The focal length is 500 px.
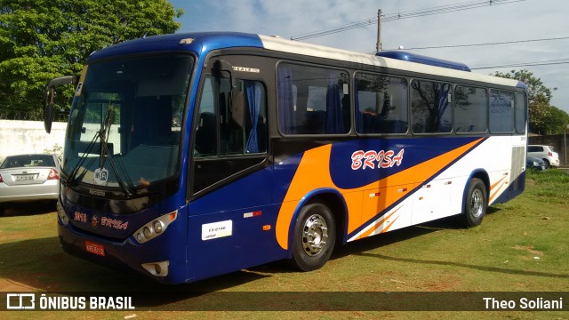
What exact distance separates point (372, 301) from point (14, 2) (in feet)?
89.3

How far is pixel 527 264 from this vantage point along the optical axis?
7426mm

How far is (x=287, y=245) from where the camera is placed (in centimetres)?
648

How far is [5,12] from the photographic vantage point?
2714cm

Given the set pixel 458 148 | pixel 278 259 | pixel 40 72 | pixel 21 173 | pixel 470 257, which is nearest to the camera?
pixel 278 259

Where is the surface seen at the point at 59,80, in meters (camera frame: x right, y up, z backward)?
(-3.06, 1.08, -6.77)

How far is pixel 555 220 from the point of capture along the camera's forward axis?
11.3 m

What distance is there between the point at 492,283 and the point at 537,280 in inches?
26.2

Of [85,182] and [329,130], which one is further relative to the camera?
[329,130]

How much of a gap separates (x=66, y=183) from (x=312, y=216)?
10.5ft

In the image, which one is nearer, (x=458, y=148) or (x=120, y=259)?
(x=120, y=259)

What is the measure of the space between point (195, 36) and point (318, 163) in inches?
94.2

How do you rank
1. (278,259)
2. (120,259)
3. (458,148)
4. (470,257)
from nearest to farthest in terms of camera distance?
(120,259) → (278,259) → (470,257) → (458,148)

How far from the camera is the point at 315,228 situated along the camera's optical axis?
6973 mm

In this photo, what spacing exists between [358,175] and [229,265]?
2718mm

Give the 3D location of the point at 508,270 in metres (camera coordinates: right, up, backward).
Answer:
(3.18, -1.57, -7.09)

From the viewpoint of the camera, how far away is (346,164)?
730 cm

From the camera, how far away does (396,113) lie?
8414 mm

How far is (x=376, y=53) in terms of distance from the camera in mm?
10047

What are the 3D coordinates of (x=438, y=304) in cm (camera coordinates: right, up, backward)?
(175, -164, -567)

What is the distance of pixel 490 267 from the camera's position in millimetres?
7285

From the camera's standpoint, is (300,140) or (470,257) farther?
(470,257)

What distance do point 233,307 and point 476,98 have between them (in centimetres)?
738
